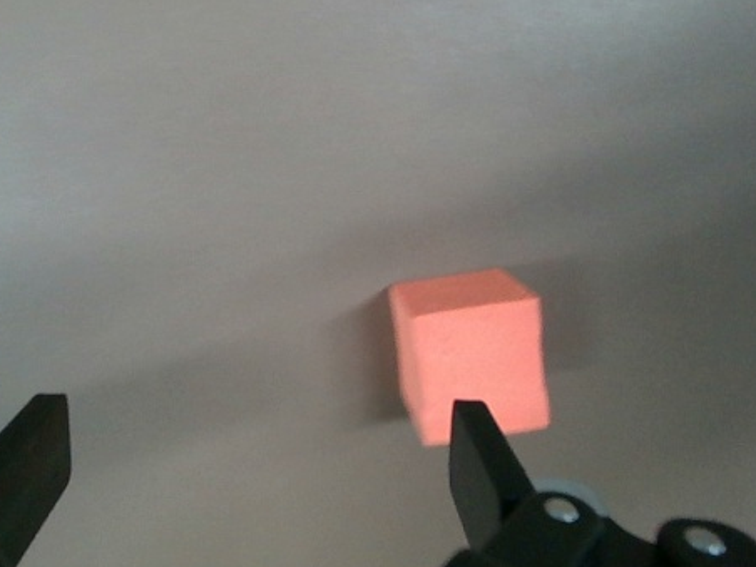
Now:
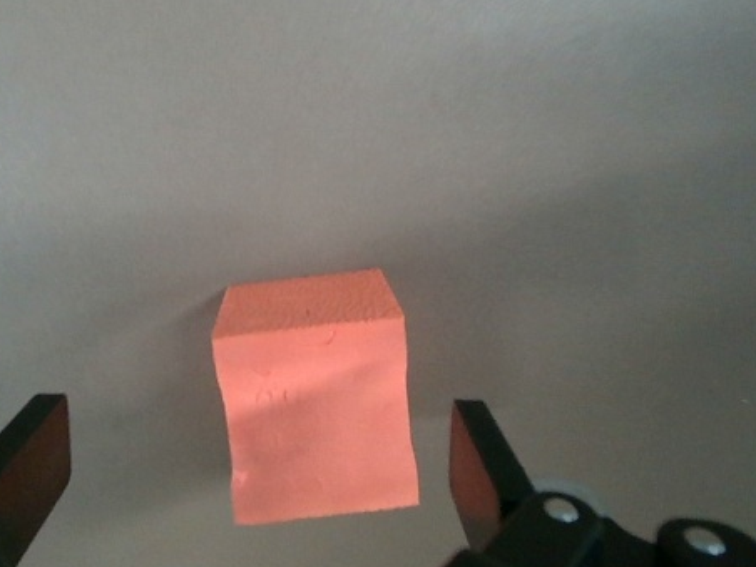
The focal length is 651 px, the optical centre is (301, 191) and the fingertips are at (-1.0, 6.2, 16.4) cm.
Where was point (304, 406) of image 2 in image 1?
[471, 362]
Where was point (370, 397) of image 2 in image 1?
[517, 354]
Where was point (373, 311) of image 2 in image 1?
[515, 294]
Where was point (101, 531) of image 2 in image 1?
[293, 469]
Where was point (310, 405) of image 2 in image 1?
[475, 361]
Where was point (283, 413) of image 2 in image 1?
[457, 367]
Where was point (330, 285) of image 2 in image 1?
[470, 280]
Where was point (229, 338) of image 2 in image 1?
[419, 317]
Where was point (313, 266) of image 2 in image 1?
[452, 266]
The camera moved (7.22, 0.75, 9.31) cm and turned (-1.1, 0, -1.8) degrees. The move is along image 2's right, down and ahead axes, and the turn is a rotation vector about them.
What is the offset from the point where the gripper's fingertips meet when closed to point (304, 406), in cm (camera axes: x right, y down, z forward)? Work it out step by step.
Match in image 1: (471, 362)
Lens distortion: small
Corrected for the turn = (471, 362) rotated by (1.1, 0, 1.8) degrees = (465, 354)
Disparity in x = 465 − 304 = 161 px
Pixels from centre = 465 − 301 = 164 px
Depth = (focal length × move right − pixels from centre × move ahead) ÷ disparity = (651 × 7.22 − 164 × 9.31) ÷ 161 = (4700.22 − 1526.84) ÷ 161 = 3173.38 ÷ 161 = 19.7 cm
Right of the camera = (x − centre x) × depth ÷ focal length = (304 − 301) × 19.7 ÷ 651 = 0.1 cm
Down from the camera = (y − centre y) × depth ÷ focal length = (406 − 191) × 19.7 ÷ 651 = 6.5 cm
Offset = (right, down, depth) − fingertips = (0.1, 6.5, 19.7) − (-1.0, 6.2, 16.4) = (1.1, 0.3, 3.3) cm
Between the fingers? no
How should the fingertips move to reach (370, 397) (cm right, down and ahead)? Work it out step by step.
Match in image 1: (517, 354)
Lens distortion: small
Corrected for the turn = (517, 354) rotated by (1.1, 0, 1.8) degrees = (511, 347)
Disparity in x = 511 − 370 = 141 px
Pixels from centre = 511 − 301 = 210 px
Depth = (focal length × move right − pixels from centre × move ahead) ÷ disparity = (651 × 7.22 − 210 × 9.31) ÷ 141 = (4700.22 − 1955.1) ÷ 141 = 2745.12 ÷ 141 = 19.5 cm
Right of the camera = (x − centre x) × depth ÷ focal length = (370 − 301) × 19.5 ÷ 651 = 2.1 cm
Down from the camera = (y − centre y) × depth ÷ focal length = (397 − 191) × 19.5 ÷ 651 = 6.2 cm
Offset = (right, down, depth) − fingertips = (2.1, 6.2, 19.5) − (-1.0, 6.2, 16.4) = (3.1, 0.0, 3.1) cm
Between the fingers? no
